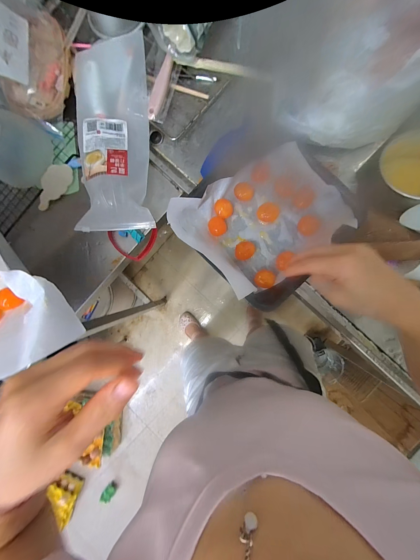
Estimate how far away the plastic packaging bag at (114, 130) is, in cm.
38.0
